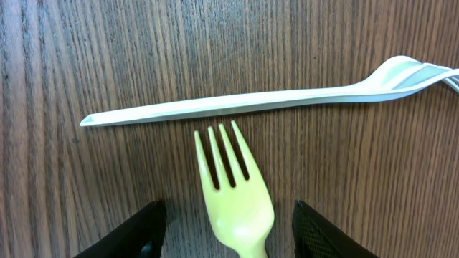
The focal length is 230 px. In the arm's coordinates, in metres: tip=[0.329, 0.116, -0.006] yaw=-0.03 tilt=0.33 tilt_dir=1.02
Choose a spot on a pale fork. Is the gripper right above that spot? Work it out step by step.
Pale fork: at (238, 204)
Going straight down, the gripper lands at: (227, 211)
Gap right in the picture ≈ 0.005 m
Gap up in the picture ≈ 0.003 m
Picture right, in the arm's axes = (cos(yaw), sin(yaw)) = (cos(-0.03), sin(-0.03)) = (1.000, -0.030)
Picture up, in the arm's axes = (-sin(yaw), cos(yaw)) = (0.030, 1.000)
Move = gap right · picture right + gap up · picture up = 0.005 · (1.000, -0.030) + 0.003 · (0.030, 1.000) = (0.005, 0.003) m
Goal = tip + move = (0.329, 0.116) + (0.005, 0.003) = (0.334, 0.119) m
Length of the move = √(0.005² + 0.003²) = 0.006 m
Lined up (within 0.02 m)? 0.006 < 0.02, so yes
